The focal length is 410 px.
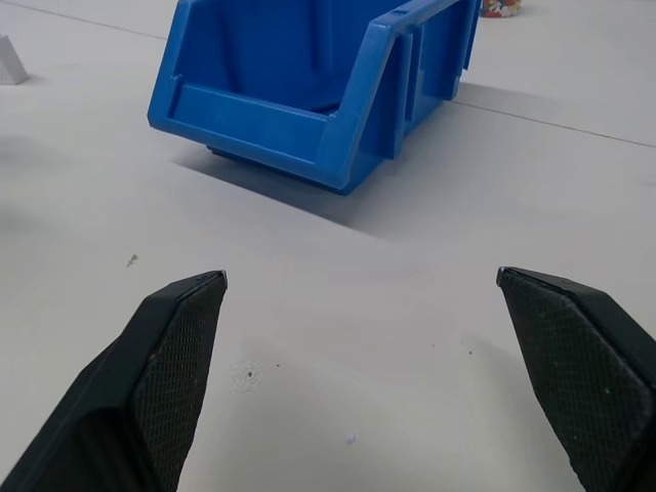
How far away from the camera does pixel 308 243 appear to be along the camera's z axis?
0.182 m

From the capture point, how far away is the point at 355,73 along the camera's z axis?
0.165 metres

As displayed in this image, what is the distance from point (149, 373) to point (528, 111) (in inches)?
11.19

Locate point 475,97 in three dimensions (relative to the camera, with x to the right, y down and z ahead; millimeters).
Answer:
(108, -105, 285)

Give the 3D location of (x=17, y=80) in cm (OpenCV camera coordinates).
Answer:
(-25.4, -13.7, 33.2)

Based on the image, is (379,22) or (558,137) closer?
(379,22)

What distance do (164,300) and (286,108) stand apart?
5.11 inches

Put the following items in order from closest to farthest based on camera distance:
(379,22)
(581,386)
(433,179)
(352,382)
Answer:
(581,386) < (352,382) < (379,22) < (433,179)

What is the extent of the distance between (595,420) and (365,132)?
5.96 inches

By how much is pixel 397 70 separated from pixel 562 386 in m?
0.147

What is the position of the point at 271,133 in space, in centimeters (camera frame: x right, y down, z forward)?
(-2.4, -5.1, 18.4)

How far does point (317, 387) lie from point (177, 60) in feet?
0.577

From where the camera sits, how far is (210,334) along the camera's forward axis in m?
0.092

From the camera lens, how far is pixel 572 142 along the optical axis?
235 mm

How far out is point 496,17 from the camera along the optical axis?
42.4cm

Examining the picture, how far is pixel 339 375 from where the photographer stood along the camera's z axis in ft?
0.425

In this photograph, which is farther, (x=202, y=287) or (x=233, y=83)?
(x=233, y=83)

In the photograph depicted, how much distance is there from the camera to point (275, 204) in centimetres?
20.4

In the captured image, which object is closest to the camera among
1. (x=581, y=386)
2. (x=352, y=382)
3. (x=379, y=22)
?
(x=581, y=386)

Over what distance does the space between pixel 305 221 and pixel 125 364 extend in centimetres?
13.6

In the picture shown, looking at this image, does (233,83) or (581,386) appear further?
(233,83)

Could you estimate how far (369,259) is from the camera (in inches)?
6.78

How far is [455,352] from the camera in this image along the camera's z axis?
13.3 centimetres
